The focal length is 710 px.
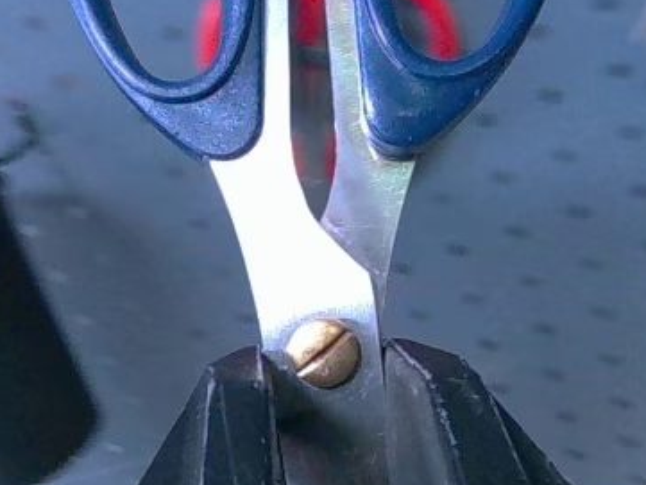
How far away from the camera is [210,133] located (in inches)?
3.89

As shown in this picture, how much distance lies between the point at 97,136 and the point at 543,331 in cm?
19.7

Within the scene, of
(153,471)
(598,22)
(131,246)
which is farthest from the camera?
(131,246)

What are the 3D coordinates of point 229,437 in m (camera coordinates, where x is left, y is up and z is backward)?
(0.010, -0.021, -0.074)

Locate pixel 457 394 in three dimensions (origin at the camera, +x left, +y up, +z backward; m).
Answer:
(-0.015, -0.017, -0.081)

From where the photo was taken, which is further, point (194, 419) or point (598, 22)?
point (598, 22)

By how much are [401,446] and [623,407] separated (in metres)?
0.263

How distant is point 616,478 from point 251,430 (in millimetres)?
312

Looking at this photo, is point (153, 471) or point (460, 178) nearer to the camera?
point (153, 471)

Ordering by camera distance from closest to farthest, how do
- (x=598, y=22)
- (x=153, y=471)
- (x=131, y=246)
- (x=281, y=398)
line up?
(x=153, y=471)
(x=281, y=398)
(x=598, y=22)
(x=131, y=246)

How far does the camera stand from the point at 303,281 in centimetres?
9.8

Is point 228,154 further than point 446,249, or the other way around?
point 446,249

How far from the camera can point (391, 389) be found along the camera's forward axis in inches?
3.78

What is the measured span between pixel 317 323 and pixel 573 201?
204 mm

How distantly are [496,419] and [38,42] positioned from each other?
0.767 ft

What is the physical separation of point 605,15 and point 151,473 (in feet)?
0.754

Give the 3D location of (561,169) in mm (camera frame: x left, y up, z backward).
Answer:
(-87, 26, -271)

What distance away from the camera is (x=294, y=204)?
0.098m

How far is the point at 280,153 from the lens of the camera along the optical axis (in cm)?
9.9

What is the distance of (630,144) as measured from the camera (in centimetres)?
26.6

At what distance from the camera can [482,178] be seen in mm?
274

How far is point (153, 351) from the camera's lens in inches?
12.12

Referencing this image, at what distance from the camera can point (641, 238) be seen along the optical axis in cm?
28.1
